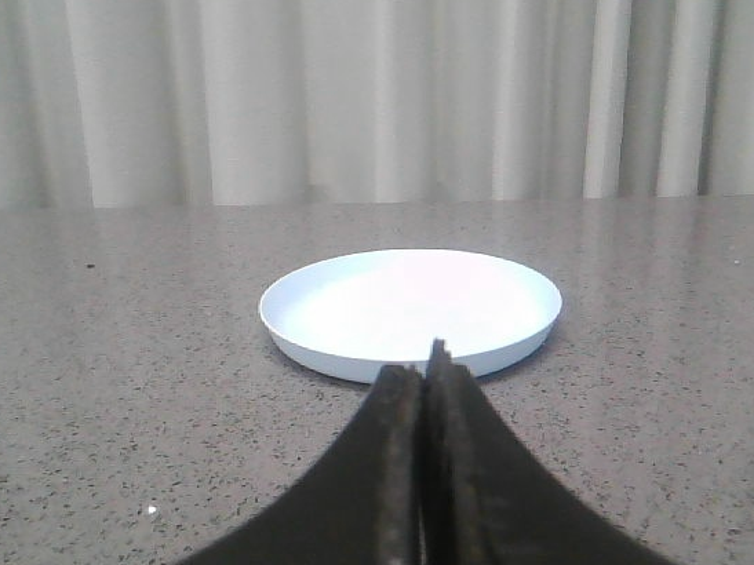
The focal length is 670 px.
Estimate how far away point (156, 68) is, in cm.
72.2
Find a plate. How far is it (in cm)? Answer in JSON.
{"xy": [348, 316], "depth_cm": 43.6}
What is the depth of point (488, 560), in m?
0.065
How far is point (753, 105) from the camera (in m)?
0.761
